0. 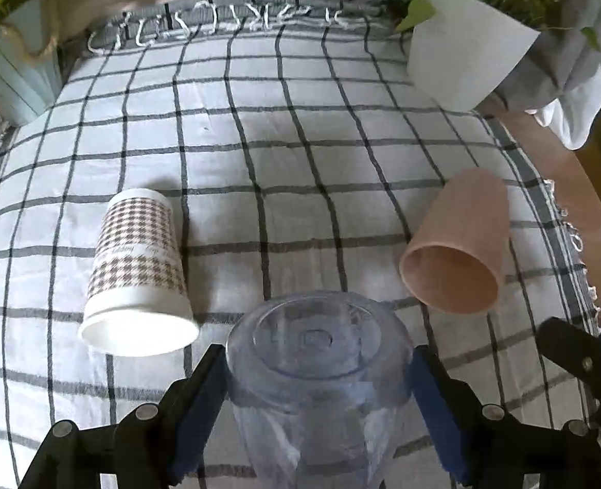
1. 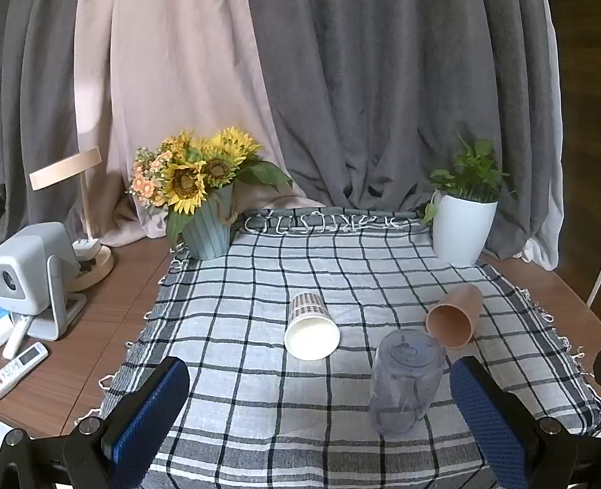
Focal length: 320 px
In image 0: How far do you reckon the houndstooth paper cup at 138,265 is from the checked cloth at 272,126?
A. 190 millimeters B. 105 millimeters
A
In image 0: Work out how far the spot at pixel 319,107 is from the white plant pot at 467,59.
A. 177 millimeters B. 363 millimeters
A
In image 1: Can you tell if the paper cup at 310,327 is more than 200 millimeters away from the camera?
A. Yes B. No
A
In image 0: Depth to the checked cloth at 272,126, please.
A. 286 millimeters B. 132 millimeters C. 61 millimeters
A
